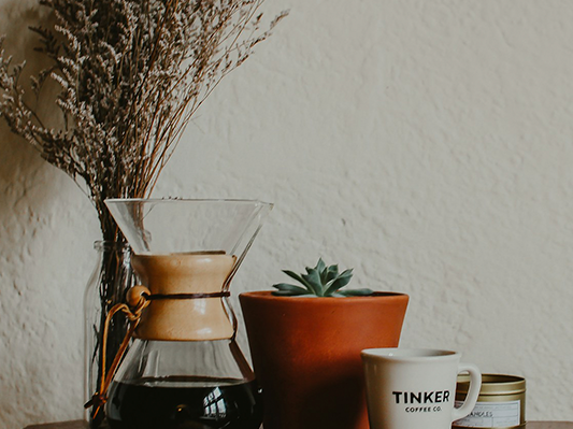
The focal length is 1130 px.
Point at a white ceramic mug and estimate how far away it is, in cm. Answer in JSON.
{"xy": [414, 402], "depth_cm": 91.9}
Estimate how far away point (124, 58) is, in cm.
102.4
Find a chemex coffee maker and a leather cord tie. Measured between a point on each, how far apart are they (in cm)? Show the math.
Chemex coffee maker: pixel (183, 330), depth ≈ 93.0 cm
Leather cord tie: pixel (133, 319), depth ≈ 94.7 cm
Difference in the image plane ≈ 4.5 cm
Depth difference = 94.7 − 93.0 = 1.7 cm
Straight-line distance = √(difference in the image plane² + depth difference²) = √(4.5² + 1.7²) = 4.8 cm
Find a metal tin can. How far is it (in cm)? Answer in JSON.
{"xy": [493, 408], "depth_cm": 100.8}
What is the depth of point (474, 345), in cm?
115.3
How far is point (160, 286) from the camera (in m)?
0.933
